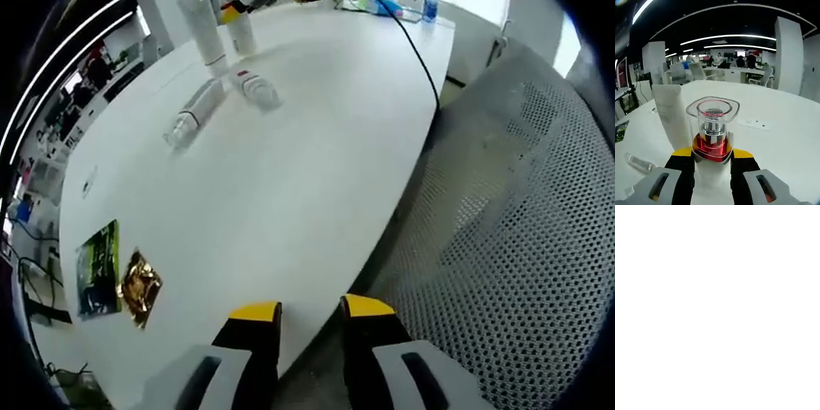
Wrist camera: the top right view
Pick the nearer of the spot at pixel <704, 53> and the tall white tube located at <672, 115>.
Of the spot at pixel <704, 53> and the tall white tube located at <672, 115>, nearest the camera position is the tall white tube located at <672, 115>.
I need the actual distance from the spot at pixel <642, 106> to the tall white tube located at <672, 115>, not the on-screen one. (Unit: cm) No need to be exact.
The 3D distance between the spot at pixel <642, 106> and the tall white tube located at <672, 115> comes to 55cm.
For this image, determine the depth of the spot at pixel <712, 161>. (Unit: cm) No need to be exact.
The range from the camera to the spot at pixel <712, 161> is 8cm.
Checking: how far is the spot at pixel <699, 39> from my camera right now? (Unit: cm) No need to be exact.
The spot at pixel <699, 39> sits 401cm from the camera.
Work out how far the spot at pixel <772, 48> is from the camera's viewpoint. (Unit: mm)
From the viewpoint of this photo, the spot at pixel <772, 48> is 3466mm away.
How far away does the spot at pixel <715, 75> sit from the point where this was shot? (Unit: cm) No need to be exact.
In this image, the depth of the spot at pixel <715, 75> is roughly 201cm.
